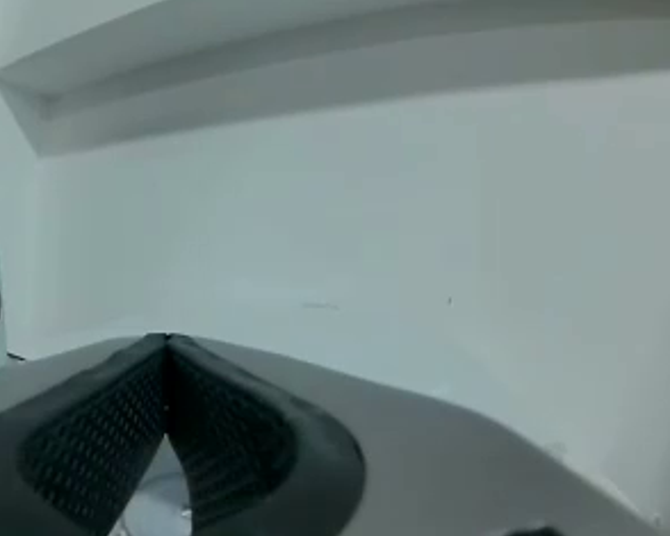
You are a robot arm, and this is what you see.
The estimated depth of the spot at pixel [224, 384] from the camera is 0.09 meters.
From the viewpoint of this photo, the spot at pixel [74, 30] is 0.33 meters away.
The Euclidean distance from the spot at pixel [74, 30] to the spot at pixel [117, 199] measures 0.30 meters.
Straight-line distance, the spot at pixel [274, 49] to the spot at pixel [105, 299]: 0.52 meters.
